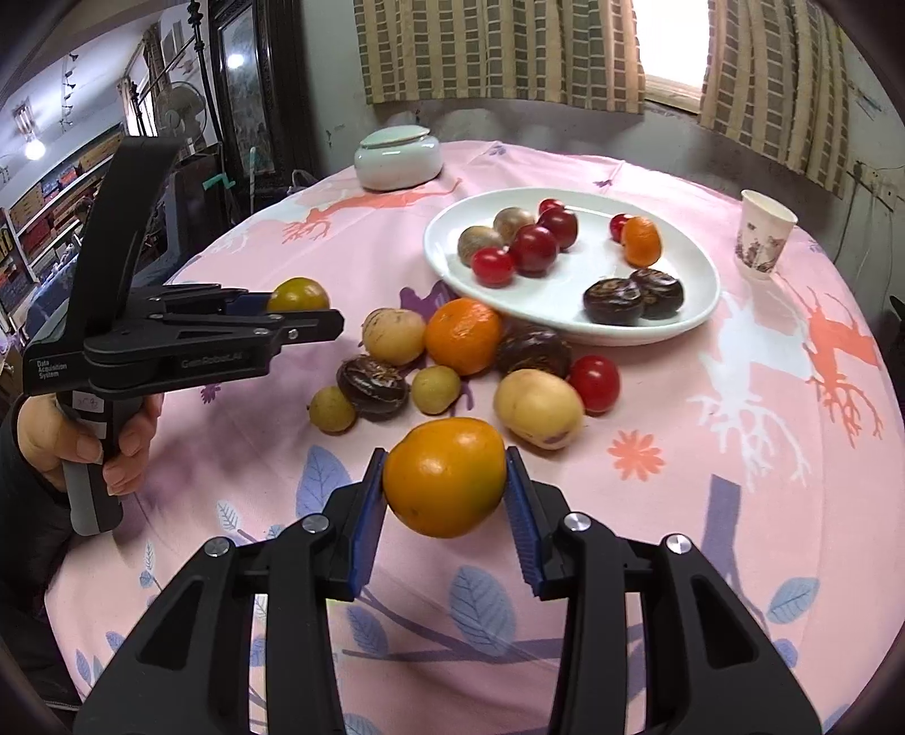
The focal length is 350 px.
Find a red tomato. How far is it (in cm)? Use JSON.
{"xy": [595, 376], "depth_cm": 17.7}
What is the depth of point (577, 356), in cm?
21.8
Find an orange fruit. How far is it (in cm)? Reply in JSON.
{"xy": [444, 475], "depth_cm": 9.6}
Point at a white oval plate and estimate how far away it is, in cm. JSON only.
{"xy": [551, 299], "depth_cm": 24.9}
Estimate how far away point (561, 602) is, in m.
0.122
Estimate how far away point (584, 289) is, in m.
0.256
